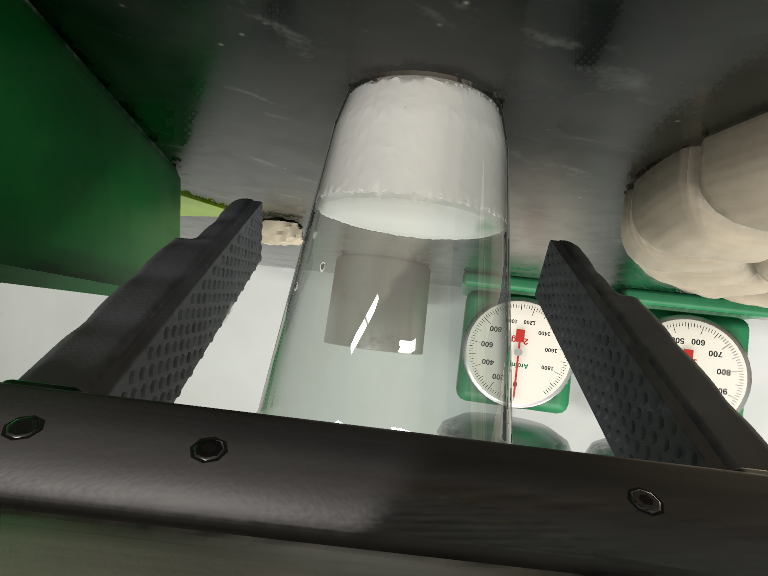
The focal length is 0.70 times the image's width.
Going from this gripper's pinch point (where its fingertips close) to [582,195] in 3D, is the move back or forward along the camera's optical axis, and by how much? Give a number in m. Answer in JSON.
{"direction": "forward", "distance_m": 0.049}

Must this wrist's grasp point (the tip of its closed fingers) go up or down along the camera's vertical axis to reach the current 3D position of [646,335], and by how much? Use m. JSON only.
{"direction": "down", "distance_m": 0.027}

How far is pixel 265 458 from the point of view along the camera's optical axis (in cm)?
7.1

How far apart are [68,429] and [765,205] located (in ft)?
0.578

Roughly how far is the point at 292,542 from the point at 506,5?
115 millimetres

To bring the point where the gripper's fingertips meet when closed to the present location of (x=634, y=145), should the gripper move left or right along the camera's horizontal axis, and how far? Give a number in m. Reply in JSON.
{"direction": "right", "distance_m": 0.080}

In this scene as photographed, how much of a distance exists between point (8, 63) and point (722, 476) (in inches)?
6.61

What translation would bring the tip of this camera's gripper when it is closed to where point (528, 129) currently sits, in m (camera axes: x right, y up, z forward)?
(0.043, 0.040, -0.020)

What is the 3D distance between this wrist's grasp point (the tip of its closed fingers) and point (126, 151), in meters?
0.114

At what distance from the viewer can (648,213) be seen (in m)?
0.206

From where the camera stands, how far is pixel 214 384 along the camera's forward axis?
87.0cm

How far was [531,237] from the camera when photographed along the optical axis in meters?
0.368

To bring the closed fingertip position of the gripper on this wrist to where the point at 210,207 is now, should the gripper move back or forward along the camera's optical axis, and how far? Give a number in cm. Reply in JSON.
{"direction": "forward", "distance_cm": 18.5}

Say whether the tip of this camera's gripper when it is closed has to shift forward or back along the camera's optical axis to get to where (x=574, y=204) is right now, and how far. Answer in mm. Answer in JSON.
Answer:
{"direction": "forward", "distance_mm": 66}

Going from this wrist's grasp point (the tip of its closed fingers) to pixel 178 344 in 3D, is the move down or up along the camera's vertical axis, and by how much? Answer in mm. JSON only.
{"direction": "down", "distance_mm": 28}

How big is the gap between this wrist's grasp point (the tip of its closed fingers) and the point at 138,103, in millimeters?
117

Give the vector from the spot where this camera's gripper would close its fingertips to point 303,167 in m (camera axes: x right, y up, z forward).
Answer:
(-0.047, 0.045, 0.061)

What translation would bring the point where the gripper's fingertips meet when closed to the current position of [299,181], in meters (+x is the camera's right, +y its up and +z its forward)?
(-0.054, 0.044, 0.089)

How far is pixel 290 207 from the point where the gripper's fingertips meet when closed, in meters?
0.181

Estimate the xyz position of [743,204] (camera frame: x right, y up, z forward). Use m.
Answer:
(0.106, 0.025, 0.160)
